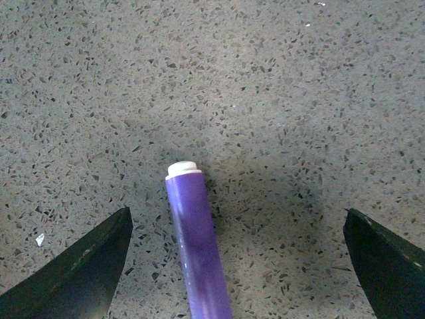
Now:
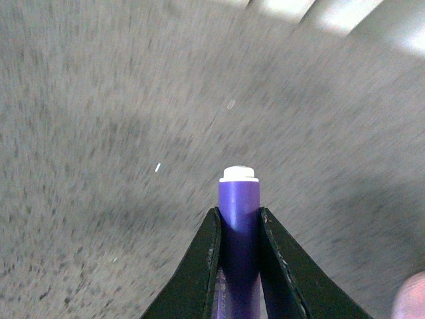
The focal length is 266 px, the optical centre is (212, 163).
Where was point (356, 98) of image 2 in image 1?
out of view
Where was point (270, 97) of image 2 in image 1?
out of view
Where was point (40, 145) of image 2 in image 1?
[90, 99]
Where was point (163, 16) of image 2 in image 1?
out of view
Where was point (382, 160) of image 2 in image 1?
out of view
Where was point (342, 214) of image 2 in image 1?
out of view
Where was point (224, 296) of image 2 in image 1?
moved
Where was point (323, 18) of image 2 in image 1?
out of view
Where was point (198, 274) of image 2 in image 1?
on the gripper
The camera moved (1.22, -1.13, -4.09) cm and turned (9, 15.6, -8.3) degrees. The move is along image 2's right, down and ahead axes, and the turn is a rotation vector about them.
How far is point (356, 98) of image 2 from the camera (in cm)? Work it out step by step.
Same point in image 1: out of view, so can't triangulate
Depth ≈ 24.9 cm
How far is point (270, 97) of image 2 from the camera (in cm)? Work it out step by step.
Same point in image 1: out of view, so can't triangulate
Depth ≈ 21.5 cm
